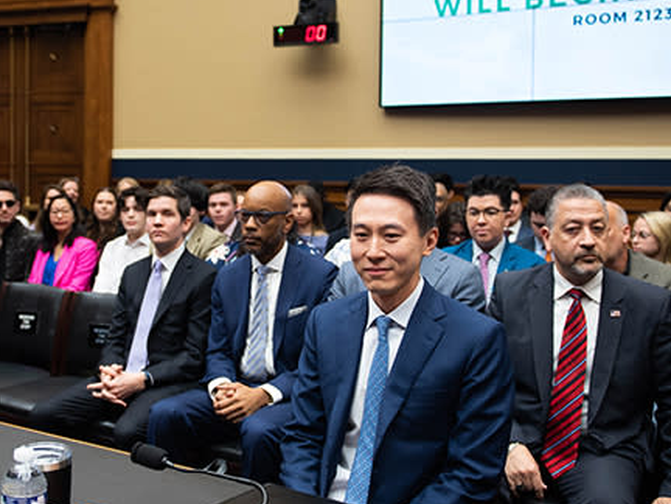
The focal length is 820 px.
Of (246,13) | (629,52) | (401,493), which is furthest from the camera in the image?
(246,13)

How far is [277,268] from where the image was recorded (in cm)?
344

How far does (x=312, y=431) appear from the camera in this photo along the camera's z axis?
2.28m

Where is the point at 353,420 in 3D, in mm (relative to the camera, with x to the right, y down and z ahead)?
(43, 447, 2216)

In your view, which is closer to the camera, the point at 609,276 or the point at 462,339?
the point at 462,339

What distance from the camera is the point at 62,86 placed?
747 centimetres

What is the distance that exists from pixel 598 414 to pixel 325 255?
2.18 metres

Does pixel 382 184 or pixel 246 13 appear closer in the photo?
pixel 382 184

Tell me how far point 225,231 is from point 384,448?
3.26 m

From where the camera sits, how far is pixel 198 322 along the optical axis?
3549mm

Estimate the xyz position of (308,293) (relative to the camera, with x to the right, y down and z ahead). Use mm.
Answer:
(-116, 168, 3378)

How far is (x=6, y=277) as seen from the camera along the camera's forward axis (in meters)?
4.76

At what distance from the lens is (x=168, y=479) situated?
5.91 feet

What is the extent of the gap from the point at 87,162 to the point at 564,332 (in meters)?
5.63

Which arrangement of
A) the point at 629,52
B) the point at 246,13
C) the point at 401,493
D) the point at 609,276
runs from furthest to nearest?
1. the point at 246,13
2. the point at 629,52
3. the point at 609,276
4. the point at 401,493

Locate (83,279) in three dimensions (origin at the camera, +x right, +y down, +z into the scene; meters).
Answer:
(-1.47, 0.16, 4.65)

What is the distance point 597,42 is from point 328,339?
4286 mm

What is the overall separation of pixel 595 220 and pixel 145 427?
1798 mm

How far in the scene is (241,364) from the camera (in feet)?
11.1

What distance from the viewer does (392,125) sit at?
21.2 ft

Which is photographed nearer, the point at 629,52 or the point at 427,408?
the point at 427,408

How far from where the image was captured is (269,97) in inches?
266

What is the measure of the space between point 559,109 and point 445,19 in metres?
1.06
